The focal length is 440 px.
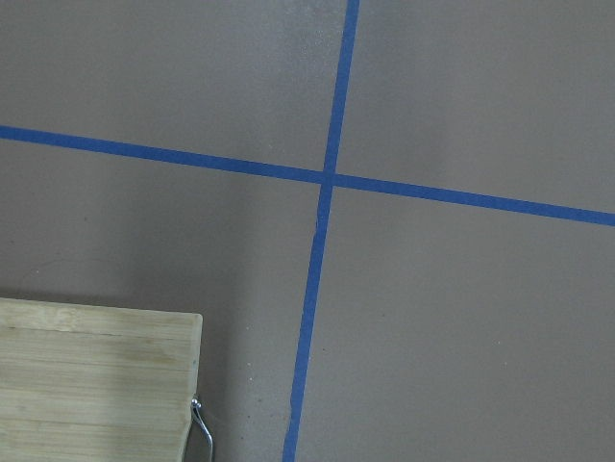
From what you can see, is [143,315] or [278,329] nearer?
[143,315]

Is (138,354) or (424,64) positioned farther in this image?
(424,64)

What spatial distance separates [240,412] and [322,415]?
2.61 inches

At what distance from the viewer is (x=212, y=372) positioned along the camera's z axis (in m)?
0.36

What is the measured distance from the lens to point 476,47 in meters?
0.38

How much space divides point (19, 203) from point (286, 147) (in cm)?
21.9

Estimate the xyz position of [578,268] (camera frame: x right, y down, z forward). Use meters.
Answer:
(0.231, 0.033, 0.376)

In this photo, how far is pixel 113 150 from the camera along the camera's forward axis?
1.177ft

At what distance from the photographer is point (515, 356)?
371 millimetres

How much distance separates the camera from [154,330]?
33.8cm

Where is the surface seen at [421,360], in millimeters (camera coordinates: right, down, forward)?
(94, 108, 367)

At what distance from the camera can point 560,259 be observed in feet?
1.23

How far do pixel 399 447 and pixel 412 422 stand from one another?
2.3 cm

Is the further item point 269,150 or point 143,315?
point 269,150

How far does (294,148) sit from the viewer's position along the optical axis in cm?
36.6

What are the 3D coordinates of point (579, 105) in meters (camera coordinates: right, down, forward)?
(0.234, -0.106, 0.379)

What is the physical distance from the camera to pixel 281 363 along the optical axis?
1.185ft

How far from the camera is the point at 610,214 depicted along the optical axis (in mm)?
378

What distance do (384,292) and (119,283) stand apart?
215 mm

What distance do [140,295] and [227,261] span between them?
7.4 centimetres

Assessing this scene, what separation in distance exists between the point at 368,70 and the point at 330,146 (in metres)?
0.07
